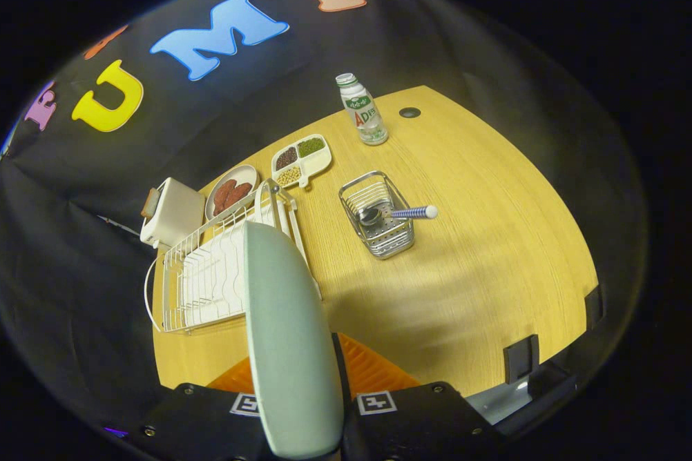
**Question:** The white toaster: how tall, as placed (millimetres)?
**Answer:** 189

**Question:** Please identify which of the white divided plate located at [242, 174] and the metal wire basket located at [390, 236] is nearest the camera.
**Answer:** metal wire basket

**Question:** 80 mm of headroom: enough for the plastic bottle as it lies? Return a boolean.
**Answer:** False

